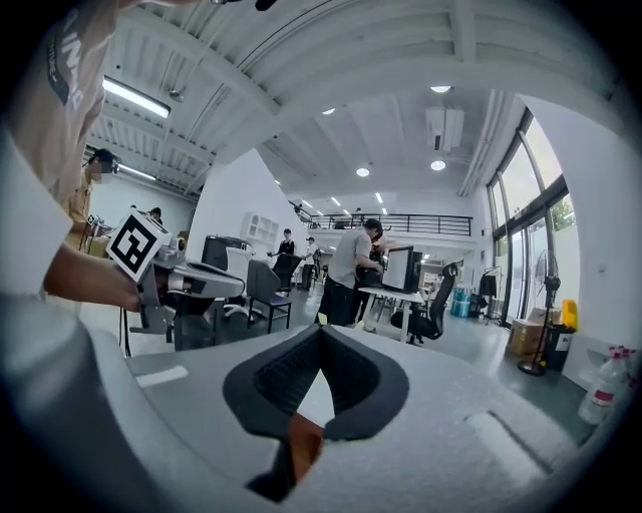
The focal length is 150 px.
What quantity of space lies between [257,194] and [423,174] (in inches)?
216.74

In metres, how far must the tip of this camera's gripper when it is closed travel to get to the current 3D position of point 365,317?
1.349

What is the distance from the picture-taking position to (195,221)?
6.625 ft

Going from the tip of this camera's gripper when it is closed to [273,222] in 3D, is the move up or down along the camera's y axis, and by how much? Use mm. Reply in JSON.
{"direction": "up", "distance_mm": 970}

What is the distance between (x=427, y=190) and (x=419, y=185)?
336 mm

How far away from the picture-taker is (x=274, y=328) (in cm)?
170.1

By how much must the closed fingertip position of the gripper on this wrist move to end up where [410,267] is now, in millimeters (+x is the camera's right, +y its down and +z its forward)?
(866, 29, 1122)

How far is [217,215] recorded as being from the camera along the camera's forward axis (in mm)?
2408

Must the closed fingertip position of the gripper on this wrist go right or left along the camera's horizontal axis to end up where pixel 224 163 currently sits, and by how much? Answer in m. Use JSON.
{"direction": "left", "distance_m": 1.539}

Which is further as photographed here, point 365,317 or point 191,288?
point 365,317

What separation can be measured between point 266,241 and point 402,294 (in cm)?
327.0

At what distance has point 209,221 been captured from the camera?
2269 mm

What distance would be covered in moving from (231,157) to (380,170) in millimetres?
5224

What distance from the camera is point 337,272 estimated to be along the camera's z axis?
1401 mm

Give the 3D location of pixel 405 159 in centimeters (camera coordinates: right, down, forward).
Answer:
(313.0, -342.4, 423.9)

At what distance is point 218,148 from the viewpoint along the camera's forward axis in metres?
2.014

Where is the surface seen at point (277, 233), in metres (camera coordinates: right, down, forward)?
(-1.042, -0.652, 3.976)

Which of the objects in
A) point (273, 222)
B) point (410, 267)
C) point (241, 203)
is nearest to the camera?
point (410, 267)

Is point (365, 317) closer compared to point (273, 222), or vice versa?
point (365, 317)

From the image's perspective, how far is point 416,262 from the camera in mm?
1403

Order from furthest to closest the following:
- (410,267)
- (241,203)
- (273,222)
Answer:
1. (273,222)
2. (241,203)
3. (410,267)

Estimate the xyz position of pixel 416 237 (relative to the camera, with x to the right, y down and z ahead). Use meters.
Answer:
(3.347, -0.664, 4.422)

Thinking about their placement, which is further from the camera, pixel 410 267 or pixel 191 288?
pixel 410 267

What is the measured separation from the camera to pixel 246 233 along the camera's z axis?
10.348ft

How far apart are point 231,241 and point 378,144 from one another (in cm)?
520.0

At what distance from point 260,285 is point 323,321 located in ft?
3.170

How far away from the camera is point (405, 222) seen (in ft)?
16.147
